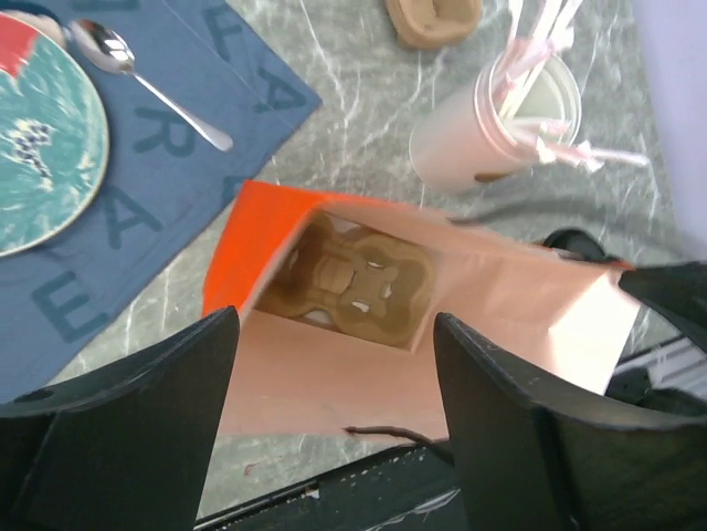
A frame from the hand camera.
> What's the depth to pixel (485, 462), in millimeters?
95 millimeters
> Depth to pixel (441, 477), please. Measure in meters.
0.500 meters
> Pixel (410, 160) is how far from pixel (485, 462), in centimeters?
45.4 centimeters
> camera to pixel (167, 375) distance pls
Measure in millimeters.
95 millimeters
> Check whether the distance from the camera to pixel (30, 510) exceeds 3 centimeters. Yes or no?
yes
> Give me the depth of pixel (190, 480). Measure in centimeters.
10.9 centimeters
